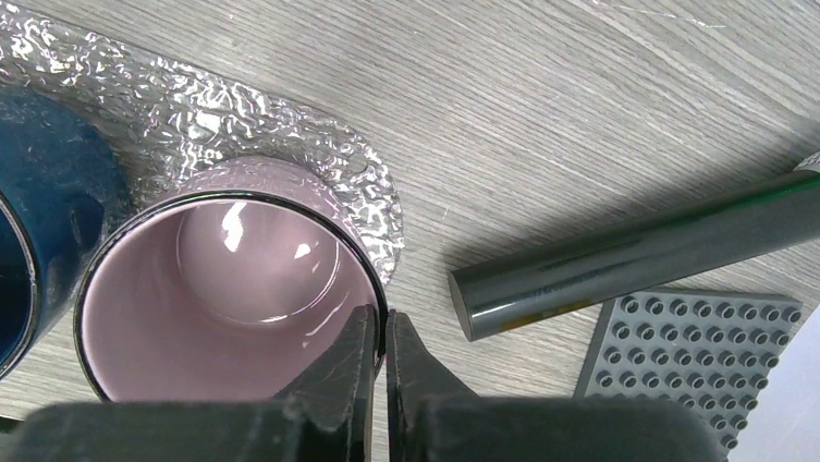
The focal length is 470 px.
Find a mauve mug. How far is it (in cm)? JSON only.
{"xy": [231, 278], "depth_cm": 21.6}
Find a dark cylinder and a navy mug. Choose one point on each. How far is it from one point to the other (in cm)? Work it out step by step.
Dark cylinder: at (561, 277), depth: about 22.0 cm
Navy mug: at (25, 190), depth: about 12.4 cm
Difference in the image plane: about 17.9 cm
Depth difference = 22.0 - 12.4 = 9.6 cm
Straight-line distance = sqrt(difference in the image plane^2 + depth difference^2) = sqrt(17.9^2 + 9.6^2) = 20.3 cm
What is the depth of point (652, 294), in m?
0.260
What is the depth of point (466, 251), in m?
0.241
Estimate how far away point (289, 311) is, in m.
0.227
